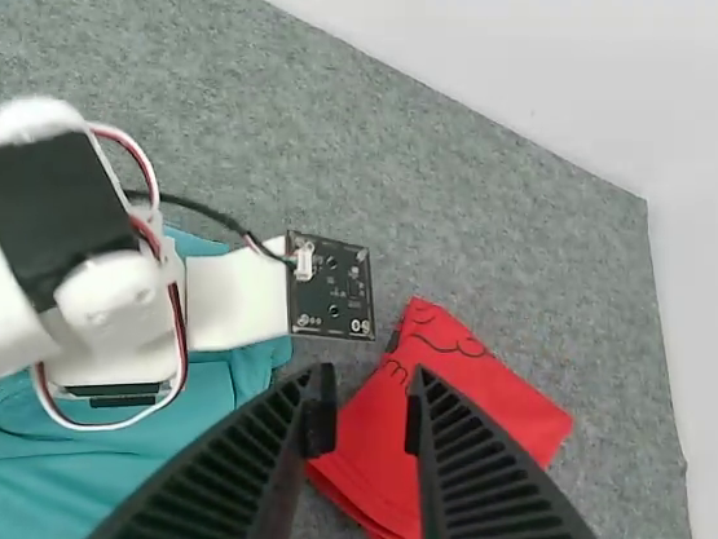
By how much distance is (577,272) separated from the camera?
0.562 metres

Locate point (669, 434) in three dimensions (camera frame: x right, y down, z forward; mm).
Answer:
(285, 152, 525)

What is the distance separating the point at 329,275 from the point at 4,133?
0.367ft

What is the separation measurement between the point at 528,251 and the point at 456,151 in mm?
116

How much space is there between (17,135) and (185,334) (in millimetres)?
86

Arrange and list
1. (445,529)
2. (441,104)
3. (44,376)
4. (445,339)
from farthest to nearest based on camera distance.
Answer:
(441,104) > (445,339) > (44,376) > (445,529)

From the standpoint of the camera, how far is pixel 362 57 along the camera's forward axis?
543 mm

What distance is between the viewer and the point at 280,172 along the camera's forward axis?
0.443m

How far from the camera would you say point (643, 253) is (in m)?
0.627

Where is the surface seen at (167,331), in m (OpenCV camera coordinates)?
(-0.062, 0.020, 0.190)

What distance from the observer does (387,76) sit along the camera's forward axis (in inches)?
21.59

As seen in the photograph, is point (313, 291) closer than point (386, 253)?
Yes

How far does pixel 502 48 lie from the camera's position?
0.537 meters

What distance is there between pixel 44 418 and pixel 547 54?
1.610 feet

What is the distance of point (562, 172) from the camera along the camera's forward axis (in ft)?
2.028

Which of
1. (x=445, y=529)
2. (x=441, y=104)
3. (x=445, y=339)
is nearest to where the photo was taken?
(x=445, y=529)

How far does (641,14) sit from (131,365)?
0.498 m

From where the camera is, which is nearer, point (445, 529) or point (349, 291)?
point (445, 529)

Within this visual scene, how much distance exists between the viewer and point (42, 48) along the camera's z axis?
395 mm

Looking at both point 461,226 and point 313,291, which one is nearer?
point 313,291

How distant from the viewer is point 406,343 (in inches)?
15.90

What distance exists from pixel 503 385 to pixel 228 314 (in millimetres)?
270

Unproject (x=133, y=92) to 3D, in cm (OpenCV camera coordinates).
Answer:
(-15.5, -12.2, 41.3)
